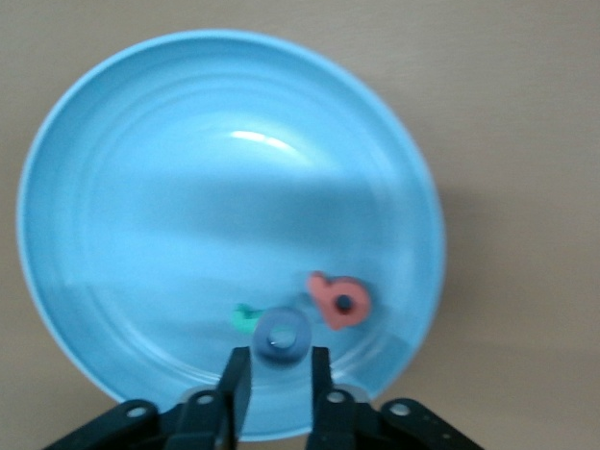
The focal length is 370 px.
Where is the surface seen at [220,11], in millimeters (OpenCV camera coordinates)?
(-36, -98, 171)

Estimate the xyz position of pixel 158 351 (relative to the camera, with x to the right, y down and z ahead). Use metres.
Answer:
(-0.078, 0.070, 0.205)

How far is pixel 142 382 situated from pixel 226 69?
16.6 cm

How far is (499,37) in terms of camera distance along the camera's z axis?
0.16 metres

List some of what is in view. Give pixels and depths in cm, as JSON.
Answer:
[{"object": "blue plate", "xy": [137, 128], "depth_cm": 17.7}]

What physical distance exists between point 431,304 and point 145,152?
154mm

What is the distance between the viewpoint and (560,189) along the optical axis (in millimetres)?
178

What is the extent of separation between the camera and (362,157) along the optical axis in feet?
0.56

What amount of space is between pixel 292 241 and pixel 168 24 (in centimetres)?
11.8

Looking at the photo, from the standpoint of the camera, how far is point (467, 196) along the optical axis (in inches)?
7.18

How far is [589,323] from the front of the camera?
193 millimetres

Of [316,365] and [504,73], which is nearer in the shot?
[316,365]

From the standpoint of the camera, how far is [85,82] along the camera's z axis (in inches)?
6.07

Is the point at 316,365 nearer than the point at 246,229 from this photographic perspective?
Yes

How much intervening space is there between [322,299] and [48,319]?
0.449ft

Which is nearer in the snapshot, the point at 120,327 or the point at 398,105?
the point at 398,105

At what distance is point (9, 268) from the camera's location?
211mm

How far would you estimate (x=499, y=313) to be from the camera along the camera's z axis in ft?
0.64
